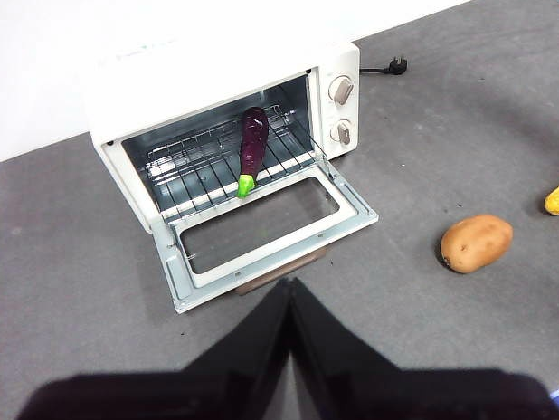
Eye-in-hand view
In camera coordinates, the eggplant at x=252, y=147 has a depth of 58 centimetres.
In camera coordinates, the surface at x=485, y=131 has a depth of 70 centimetres.
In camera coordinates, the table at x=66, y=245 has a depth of 66 centimetres.
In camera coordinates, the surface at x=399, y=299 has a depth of 52 centimetres.
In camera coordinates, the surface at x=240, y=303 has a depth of 55 centimetres.
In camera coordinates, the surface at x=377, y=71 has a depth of 86 centimetres.
